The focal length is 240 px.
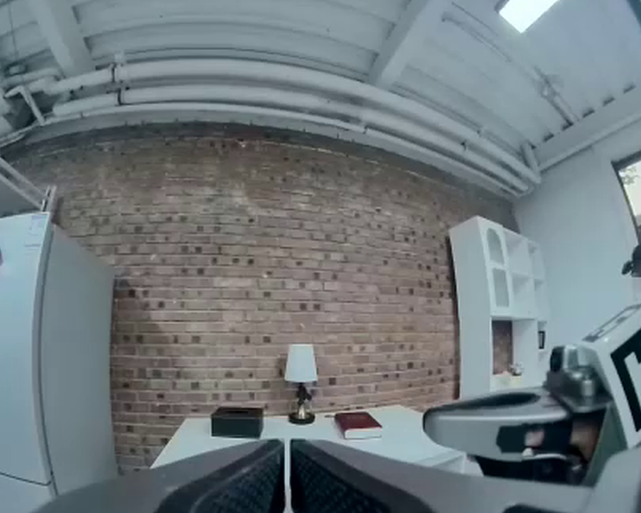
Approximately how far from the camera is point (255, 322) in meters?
1.143

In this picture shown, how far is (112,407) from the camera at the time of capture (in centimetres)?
75.0

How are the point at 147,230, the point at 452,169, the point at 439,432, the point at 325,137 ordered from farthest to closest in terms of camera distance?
the point at 452,169 → the point at 325,137 → the point at 147,230 → the point at 439,432

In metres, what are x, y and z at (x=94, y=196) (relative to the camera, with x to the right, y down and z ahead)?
(-1.277, -0.436, 1.074)

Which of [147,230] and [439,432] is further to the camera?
[147,230]

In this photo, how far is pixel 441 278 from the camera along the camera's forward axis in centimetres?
166.1

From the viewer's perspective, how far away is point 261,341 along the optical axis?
1121mm

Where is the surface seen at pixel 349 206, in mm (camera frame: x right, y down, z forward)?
(182, -320, 1573)

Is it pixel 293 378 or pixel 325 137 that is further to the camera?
pixel 325 137

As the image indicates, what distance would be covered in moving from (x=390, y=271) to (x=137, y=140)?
1.812m

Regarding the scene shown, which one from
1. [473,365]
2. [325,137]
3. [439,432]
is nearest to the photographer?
[439,432]

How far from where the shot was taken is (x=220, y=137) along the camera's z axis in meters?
1.454

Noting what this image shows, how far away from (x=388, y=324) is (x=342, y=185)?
0.925 meters

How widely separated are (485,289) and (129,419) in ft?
7.055

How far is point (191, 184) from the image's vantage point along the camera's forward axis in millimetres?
1285

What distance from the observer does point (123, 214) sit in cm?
109.9

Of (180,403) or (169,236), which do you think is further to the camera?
(169,236)

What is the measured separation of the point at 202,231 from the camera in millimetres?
1212

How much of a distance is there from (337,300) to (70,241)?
126.0cm

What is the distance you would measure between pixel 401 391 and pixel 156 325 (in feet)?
4.732

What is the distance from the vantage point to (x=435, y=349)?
57.53 inches

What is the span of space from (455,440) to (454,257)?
5.766 feet

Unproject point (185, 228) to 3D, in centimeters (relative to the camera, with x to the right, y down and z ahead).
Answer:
(-71.2, -17.8, 118.7)
